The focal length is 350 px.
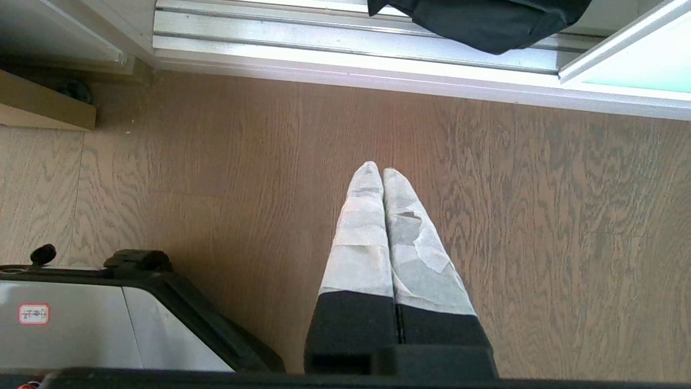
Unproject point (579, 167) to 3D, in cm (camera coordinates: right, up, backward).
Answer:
(41.4, 4.9, -60.9)

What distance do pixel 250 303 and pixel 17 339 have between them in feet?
0.992

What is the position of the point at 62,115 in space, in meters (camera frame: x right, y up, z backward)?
(-0.438, 0.123, -0.529)

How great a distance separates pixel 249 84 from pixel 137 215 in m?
0.304

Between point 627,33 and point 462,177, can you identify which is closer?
point 627,33

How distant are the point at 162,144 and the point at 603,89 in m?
0.731

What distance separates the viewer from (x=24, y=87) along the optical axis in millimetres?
465

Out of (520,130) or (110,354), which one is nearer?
(110,354)

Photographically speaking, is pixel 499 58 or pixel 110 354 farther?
pixel 499 58

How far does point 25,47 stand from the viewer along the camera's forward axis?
0.519 meters

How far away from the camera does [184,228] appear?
0.606 metres

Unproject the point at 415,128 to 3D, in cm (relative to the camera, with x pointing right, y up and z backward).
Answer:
(12.2, 11.7, -61.1)

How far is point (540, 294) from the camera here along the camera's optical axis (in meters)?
0.605

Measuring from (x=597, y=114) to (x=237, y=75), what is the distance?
64.4cm

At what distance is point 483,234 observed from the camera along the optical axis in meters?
0.607

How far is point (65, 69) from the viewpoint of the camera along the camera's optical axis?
585 millimetres

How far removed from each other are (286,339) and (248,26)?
20.52 inches

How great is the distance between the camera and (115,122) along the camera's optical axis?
612 mm

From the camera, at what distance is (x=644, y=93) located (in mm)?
528

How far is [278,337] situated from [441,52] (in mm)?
544

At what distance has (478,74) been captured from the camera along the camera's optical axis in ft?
1.786
